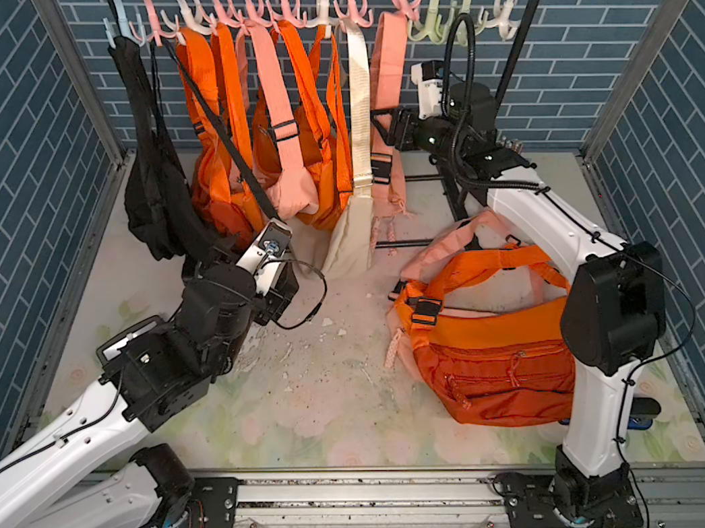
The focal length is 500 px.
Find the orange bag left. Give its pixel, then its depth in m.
(225, 190), 0.882 m
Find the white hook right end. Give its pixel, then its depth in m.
(503, 19), 0.769 m
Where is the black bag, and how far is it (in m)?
(161, 215), 0.838 m
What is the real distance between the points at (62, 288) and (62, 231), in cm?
12.1
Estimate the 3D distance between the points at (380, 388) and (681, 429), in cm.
50.8
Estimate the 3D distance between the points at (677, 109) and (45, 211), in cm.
125.1
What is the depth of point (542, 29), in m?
1.004
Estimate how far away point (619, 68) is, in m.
1.095
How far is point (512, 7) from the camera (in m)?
0.754
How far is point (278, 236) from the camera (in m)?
0.584
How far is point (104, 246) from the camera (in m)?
1.062
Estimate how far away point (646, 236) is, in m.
1.070
